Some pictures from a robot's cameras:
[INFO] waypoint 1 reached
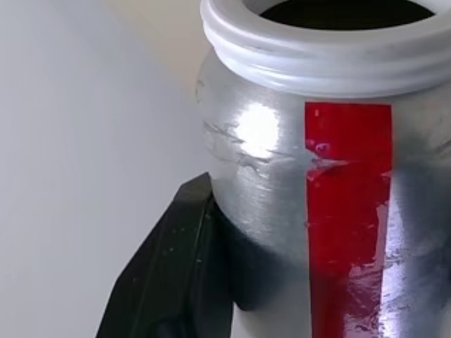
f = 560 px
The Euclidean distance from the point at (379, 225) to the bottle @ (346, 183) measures 0.9 cm.
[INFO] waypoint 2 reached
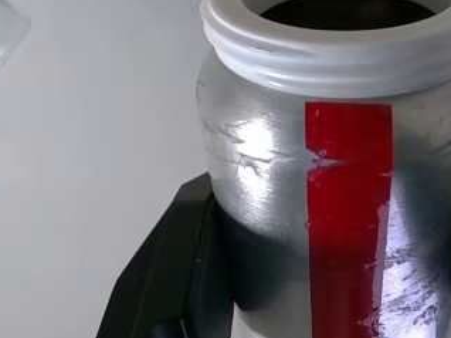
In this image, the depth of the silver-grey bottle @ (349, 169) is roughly 7.7 cm.
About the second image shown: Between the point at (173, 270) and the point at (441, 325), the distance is 5.4 cm.
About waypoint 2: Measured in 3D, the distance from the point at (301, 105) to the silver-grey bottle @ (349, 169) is 1.1 cm.
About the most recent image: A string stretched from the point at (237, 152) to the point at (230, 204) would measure 1.2 cm.
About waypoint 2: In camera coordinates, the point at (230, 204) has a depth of 9.6 cm.
